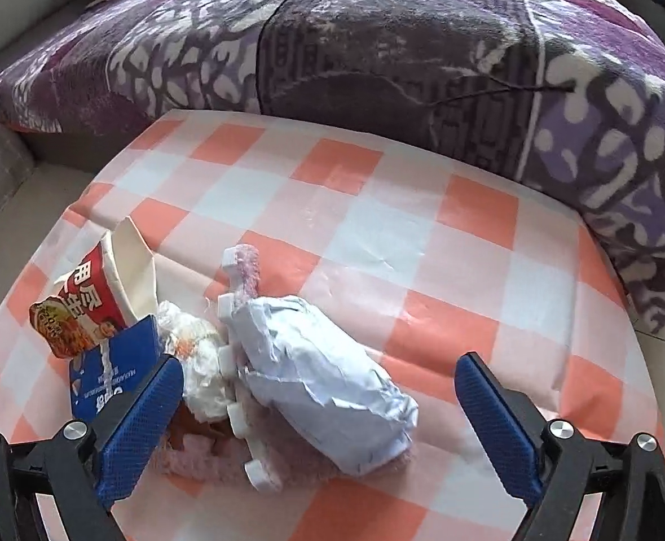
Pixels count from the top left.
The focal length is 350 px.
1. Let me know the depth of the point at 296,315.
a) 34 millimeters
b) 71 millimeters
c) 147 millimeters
c
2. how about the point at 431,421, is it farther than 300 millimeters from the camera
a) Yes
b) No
b
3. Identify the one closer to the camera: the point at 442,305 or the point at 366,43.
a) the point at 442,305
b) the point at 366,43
a
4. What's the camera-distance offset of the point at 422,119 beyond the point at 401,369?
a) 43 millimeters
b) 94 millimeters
b
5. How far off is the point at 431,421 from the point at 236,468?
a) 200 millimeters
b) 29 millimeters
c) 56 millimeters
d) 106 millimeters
d
